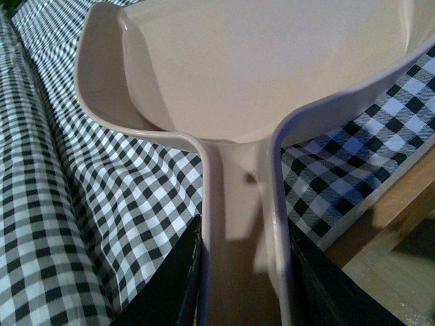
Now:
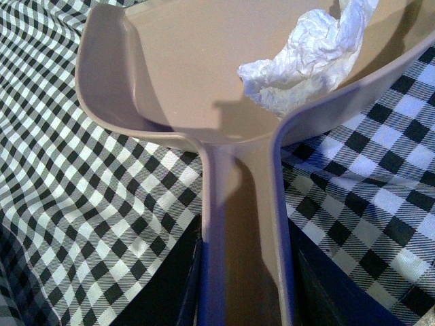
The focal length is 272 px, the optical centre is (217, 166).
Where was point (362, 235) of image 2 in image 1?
[300, 189]
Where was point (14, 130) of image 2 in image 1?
hidden
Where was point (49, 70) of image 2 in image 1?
hidden
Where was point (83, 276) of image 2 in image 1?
[121, 208]
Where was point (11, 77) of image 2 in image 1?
hidden
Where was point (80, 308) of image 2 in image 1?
[116, 228]
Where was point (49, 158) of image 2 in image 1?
[112, 134]
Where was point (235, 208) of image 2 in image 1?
moved
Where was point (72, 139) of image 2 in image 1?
hidden
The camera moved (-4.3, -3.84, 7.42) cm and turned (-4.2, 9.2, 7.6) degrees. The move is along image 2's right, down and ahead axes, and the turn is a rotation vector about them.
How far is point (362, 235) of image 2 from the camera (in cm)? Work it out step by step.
In image 1: (300, 189)
Lens distortion: small
With the camera's turn undone = (300, 189) rotated by (4.2, -9.2, -7.6) degrees = (255, 161)
Shift in x = 255 - 362 = -107 px
Pixels from centre = 255 - 217 = 38 px
Depth = (focal length * move right - pixels from centre * move ahead) / shift = (272 * (-4.3) - 38 * 7.42) / (-107) = (-1169.6 - 281.96) / (-107) = -1451.56 / (-107) = 13.6 cm
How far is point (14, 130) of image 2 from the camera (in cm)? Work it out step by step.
In image 1: hidden, so can't triangulate
Depth ~ 29.7 cm
